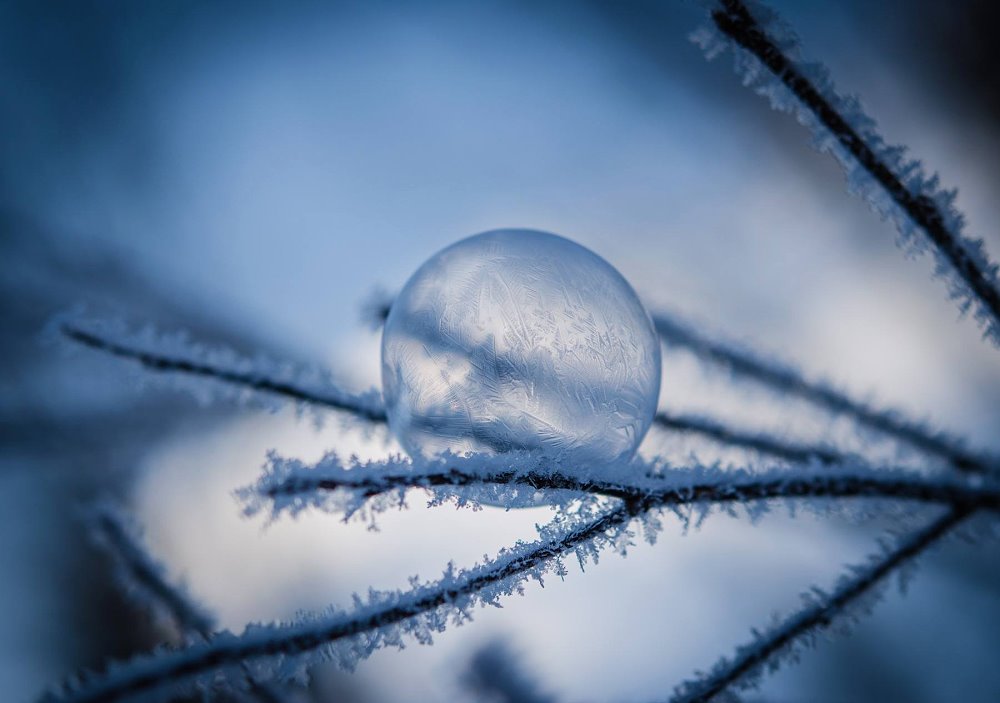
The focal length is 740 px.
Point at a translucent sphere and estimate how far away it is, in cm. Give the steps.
Location: (520, 353)
Edge pixels: (382, 339), (658, 365)
Size in pixels = √((658 - 382)² + (365 - 339)²) = 277 px
Actual size ≈ 3.3 cm
Distance from the camera = focal length × actual size / size in pixels = 740 × 3.3 / 277 = 8.8 cm
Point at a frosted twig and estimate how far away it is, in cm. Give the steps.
Location: (371, 405)
Edge pixels: (59, 327), (839, 459)
Size in pixels = √((839 - 59)² + (459 - 327)²) = 791 px
Actual size ≈ 10.7 cm
Distance from the camera = focal length × actual size / size in pixels = 740 × 10.7 / 791 = 10.0 cm
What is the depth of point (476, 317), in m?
0.09
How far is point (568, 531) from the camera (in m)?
0.08
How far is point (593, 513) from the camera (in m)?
0.08
